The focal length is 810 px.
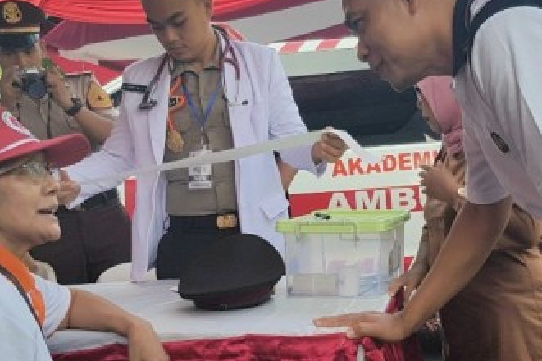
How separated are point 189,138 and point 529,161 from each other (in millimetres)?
1714

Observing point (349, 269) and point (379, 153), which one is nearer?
point (349, 269)

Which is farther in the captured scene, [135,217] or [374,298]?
[135,217]

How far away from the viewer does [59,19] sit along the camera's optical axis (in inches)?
282

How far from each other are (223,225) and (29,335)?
1.27m

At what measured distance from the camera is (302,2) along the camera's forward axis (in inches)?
266

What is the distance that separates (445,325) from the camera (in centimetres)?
237

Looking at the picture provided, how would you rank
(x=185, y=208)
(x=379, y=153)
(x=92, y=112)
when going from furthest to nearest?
(x=379, y=153) > (x=92, y=112) > (x=185, y=208)

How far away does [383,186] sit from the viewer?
4844 millimetres

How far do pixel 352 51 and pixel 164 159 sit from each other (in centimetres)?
289

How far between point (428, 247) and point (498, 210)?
3.08 ft

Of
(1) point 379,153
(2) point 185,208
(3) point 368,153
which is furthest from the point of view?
(1) point 379,153

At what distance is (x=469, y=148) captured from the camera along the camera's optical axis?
5.67ft

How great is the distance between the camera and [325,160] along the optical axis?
7.59 feet

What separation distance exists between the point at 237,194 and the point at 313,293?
1.90 ft

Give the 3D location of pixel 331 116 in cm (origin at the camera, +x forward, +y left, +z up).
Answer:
(555, -42, 44)

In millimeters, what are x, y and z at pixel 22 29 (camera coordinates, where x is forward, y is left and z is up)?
(3388, 988, 602)

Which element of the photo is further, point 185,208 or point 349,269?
point 185,208

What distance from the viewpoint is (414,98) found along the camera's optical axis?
5.16 meters

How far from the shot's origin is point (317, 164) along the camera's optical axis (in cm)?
271

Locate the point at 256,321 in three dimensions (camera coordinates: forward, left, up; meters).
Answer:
(1.81, 0.03, -0.32)

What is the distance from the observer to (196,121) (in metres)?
2.71

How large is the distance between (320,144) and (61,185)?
685 millimetres
